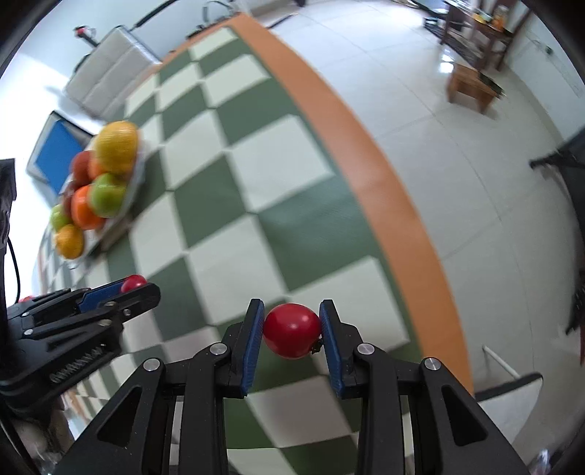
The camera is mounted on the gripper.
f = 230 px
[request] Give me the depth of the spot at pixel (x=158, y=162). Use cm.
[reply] 23.4
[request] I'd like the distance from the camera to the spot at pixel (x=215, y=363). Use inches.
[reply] 2.5
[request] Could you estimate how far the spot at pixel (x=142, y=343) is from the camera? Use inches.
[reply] 8.7
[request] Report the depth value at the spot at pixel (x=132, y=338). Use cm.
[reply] 22.6
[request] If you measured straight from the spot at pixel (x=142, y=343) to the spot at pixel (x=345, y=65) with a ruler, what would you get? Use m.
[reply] 1.453
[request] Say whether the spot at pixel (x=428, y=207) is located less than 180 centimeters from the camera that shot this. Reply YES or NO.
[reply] YES
